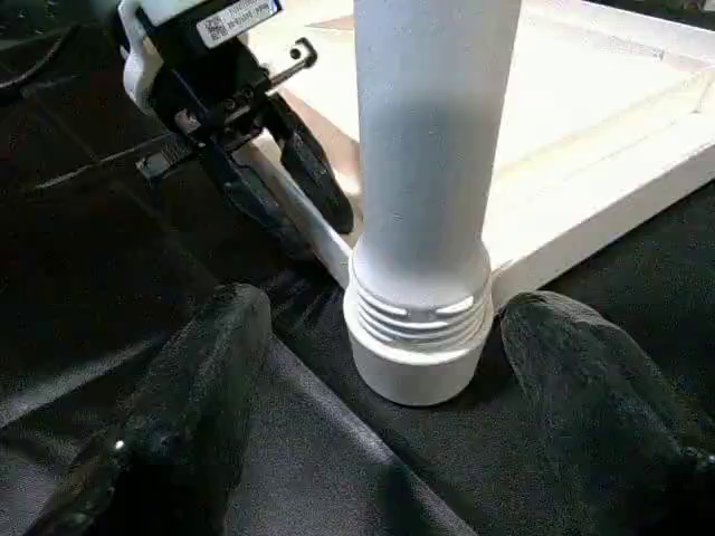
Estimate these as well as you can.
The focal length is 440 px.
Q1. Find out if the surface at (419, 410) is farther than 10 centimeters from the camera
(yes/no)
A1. Yes

